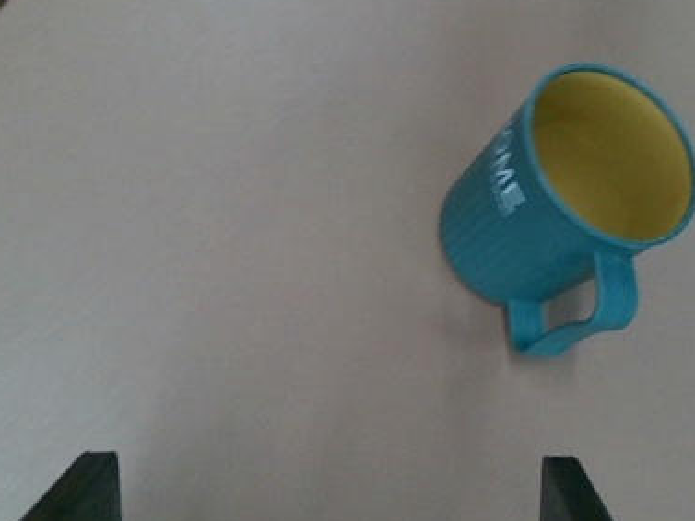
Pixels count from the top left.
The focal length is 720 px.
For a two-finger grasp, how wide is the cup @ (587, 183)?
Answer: 7.5 cm
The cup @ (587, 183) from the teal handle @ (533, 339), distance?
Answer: 7.7 cm
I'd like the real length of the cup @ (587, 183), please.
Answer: 11.5 cm
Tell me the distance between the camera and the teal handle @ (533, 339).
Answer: 33.1 cm
